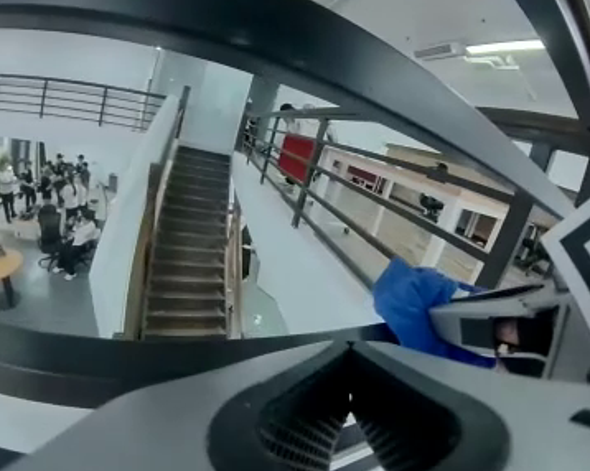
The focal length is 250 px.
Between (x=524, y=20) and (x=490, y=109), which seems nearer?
(x=490, y=109)

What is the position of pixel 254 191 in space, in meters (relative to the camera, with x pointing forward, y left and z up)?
(3.093, 0.510, 0.538)

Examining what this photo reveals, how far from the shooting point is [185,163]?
5.109m

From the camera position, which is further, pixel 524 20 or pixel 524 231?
pixel 524 20

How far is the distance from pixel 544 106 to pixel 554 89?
0.343m

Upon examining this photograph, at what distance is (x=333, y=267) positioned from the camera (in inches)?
57.34

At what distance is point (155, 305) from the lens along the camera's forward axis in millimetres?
3599

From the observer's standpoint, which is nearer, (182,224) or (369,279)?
(369,279)

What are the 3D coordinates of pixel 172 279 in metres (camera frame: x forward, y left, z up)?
(3.899, 1.966, -0.702)

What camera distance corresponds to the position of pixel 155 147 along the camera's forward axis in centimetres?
367.5

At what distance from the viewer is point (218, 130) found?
6.867 metres

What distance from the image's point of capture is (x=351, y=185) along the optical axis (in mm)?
1242

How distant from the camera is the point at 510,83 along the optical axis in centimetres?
296.8

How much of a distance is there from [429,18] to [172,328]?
20.759 feet

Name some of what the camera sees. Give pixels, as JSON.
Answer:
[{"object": "cloth", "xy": [411, 295]}]

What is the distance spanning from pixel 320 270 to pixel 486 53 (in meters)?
3.892

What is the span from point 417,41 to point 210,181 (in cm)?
508.8

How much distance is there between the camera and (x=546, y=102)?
7.999ft
